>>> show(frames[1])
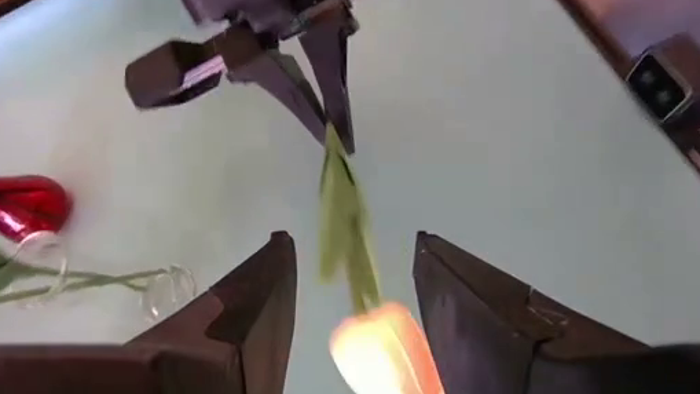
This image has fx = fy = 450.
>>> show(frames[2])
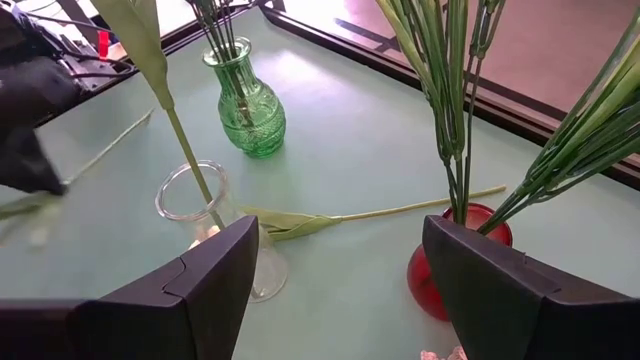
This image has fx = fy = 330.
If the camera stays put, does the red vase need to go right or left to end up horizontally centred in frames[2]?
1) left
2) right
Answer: 1)
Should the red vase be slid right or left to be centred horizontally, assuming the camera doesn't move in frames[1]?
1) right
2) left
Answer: 1)
